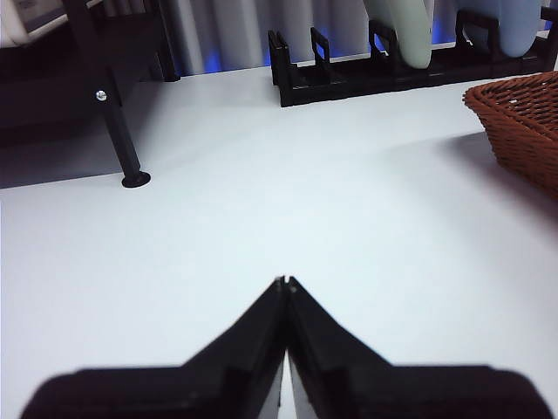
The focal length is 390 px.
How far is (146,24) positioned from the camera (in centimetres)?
56.2

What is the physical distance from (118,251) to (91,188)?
123 mm

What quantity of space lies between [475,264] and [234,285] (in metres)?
0.170

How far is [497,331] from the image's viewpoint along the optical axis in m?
0.233

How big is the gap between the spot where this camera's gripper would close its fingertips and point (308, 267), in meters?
0.158

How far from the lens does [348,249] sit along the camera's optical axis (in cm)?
30.2

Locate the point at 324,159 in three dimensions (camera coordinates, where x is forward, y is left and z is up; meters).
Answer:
(0.426, -0.042, 0.055)

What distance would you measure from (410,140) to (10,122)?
0.390 m

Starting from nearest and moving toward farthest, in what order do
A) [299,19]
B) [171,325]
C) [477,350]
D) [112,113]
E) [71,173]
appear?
[477,350] < [171,325] < [112,113] < [71,173] < [299,19]

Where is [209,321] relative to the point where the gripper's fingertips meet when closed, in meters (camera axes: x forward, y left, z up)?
(0.122, 0.049, -0.045)

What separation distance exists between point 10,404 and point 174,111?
45.0 cm

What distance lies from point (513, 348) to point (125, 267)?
265 mm

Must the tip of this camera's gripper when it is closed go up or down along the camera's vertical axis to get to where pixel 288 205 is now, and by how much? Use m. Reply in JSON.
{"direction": "up", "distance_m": 0.031}

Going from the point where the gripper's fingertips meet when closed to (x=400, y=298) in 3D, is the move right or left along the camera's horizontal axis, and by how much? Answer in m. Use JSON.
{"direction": "right", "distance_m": 0.075}

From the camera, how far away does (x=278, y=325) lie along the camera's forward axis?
0.105 metres

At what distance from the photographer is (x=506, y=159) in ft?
1.208

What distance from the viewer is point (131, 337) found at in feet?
0.819

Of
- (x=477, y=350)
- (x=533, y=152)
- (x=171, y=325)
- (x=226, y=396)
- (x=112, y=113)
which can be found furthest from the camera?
(x=112, y=113)

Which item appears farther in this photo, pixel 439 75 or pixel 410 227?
pixel 439 75

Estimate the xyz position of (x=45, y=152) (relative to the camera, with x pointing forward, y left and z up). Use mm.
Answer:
(496, 299, 72)

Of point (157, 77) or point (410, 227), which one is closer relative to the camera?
point (410, 227)

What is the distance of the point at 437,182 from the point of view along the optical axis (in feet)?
1.206

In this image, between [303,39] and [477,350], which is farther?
[303,39]

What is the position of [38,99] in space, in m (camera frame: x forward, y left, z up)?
(0.338, 0.210, 0.094)

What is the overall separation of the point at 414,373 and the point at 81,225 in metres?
0.361

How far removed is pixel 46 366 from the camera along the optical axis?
9.32 inches

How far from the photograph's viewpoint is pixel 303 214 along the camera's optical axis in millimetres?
344
